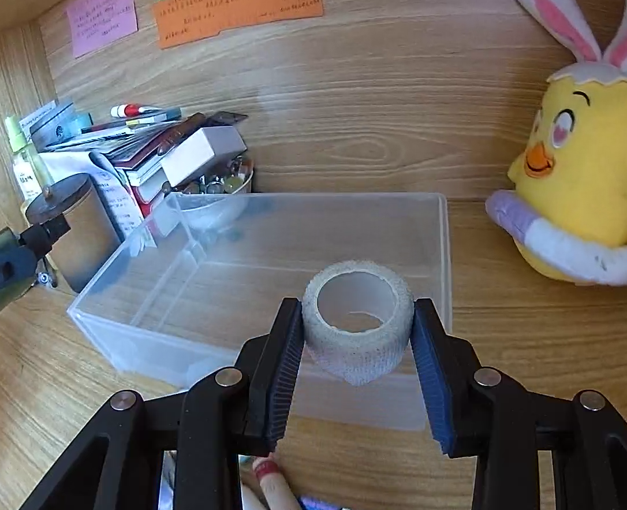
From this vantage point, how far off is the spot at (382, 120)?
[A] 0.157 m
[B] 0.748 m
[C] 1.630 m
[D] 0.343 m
D
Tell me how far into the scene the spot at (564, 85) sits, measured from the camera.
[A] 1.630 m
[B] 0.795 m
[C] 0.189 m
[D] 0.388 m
C
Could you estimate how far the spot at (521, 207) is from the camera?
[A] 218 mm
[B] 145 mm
A
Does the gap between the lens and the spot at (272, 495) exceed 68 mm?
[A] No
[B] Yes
B
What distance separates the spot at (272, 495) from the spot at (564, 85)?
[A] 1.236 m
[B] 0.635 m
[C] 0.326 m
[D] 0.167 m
C
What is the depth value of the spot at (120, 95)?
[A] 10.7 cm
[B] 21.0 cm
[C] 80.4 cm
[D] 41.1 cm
D
